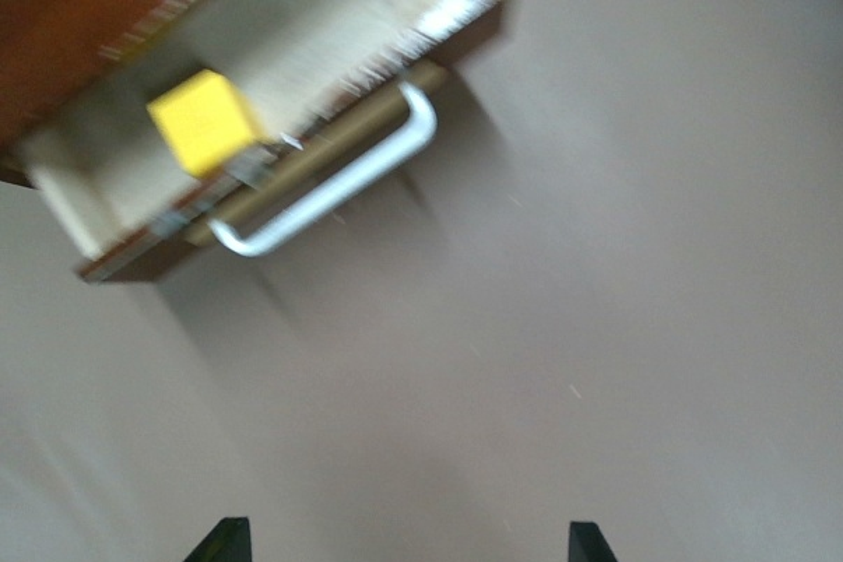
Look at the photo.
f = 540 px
<question>From the camera's view, the yellow block located at 206,122 is on which side of the handle: left or right?</question>
<answer>Left</answer>
<question>After turning this image a quarter turn clockwise, is the handle below or above the yellow block located at 206,122?</question>
<answer>Below</answer>
